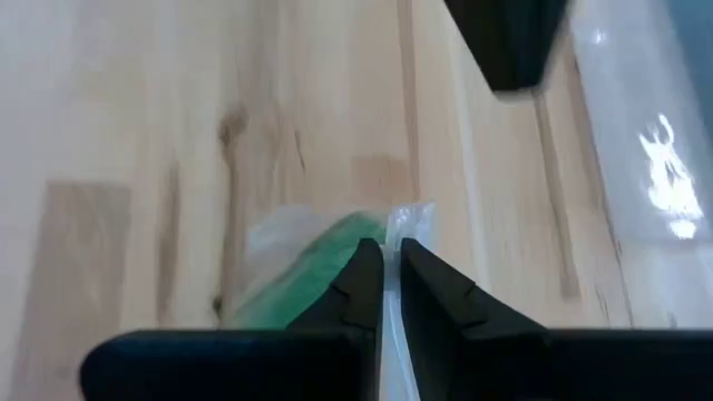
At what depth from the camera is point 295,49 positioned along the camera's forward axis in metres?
0.26

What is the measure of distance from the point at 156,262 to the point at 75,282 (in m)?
0.04

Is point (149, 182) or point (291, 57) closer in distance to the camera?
point (149, 182)

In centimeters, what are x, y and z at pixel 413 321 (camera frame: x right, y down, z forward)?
(1.4, 2.9, 8.7)

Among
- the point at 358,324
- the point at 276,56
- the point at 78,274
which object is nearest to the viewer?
the point at 358,324

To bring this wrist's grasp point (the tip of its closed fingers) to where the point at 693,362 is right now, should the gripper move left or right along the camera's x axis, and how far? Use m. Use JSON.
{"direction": "right", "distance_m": 0.022}

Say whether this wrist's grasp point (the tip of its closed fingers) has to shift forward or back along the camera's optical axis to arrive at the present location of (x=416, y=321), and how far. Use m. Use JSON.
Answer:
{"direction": "back", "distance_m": 0.025}

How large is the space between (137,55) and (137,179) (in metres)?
0.09

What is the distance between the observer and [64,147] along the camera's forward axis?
209 millimetres

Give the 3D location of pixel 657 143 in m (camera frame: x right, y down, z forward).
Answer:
(0.278, -0.052, 0.331)

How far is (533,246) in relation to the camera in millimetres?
272

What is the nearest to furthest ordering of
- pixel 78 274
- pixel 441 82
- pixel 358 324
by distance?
pixel 358 324 < pixel 78 274 < pixel 441 82

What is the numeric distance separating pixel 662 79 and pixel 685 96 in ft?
0.10

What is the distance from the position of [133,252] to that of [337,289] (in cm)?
18.1

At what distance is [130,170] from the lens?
0.706 feet

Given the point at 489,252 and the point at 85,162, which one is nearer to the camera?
the point at 85,162

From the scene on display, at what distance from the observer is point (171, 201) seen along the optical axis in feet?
0.71

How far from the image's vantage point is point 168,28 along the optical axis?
243mm

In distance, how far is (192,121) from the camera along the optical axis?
232 millimetres

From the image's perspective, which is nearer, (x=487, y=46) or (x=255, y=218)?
(x=487, y=46)

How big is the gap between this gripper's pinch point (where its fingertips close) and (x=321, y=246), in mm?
129

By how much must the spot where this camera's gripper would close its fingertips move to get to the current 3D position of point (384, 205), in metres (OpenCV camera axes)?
(0.009, -0.014, 0.142)

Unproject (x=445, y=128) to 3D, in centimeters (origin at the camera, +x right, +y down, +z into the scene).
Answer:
(6.8, -5.5, 27.9)

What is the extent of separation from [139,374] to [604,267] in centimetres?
33.3

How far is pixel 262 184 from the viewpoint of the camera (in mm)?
233

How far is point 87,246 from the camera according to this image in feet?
0.66

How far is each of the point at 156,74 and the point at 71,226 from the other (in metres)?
0.11
